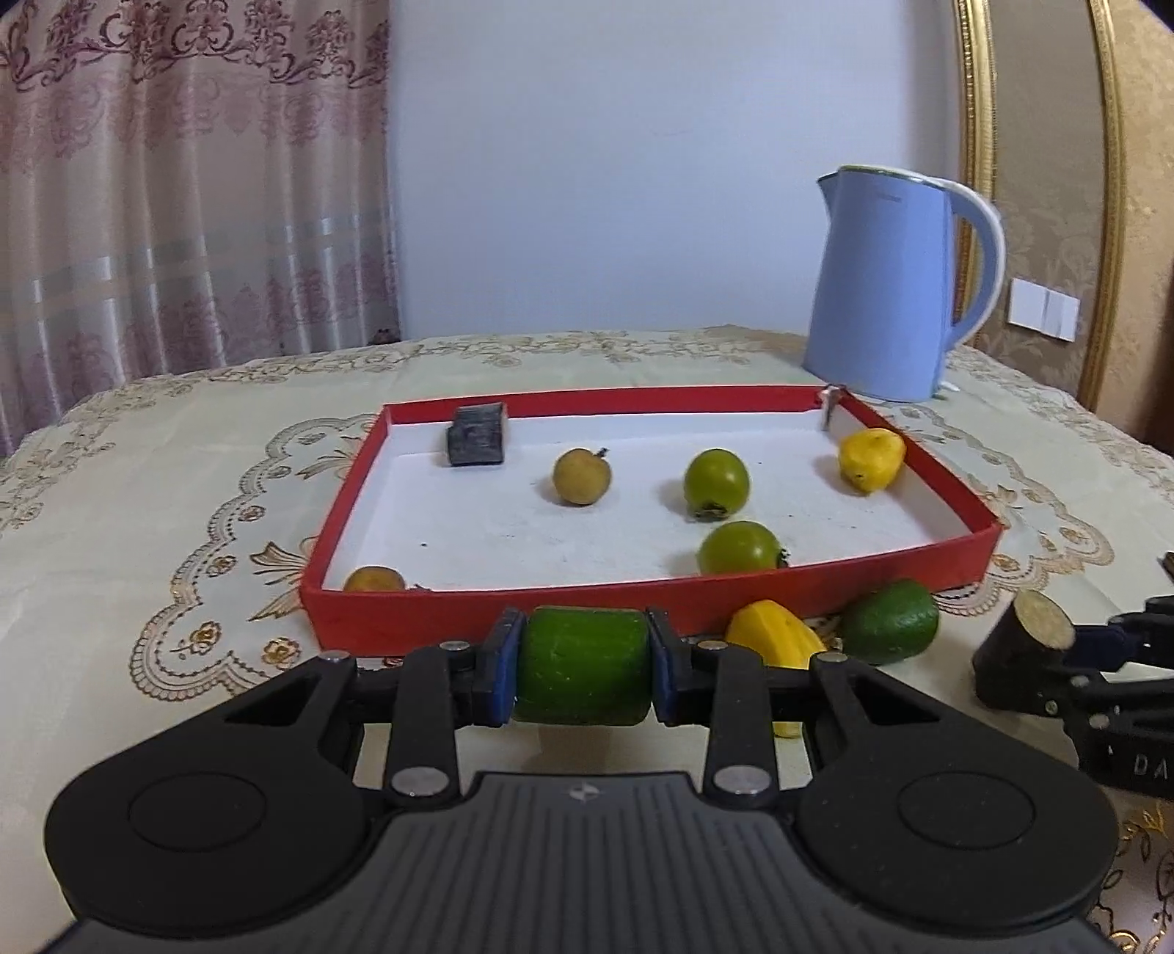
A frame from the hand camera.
Prompt: What's the actual width across the brown round fruit? Spell it out.
Response: Three centimetres.

Prompt: Is the brown round fruit or the green cucumber chunk the nearer one?
Response: The green cucumber chunk.

Prompt: Estimate how far from the lens the red tray is. Spell it out.
Response: Eighteen centimetres.

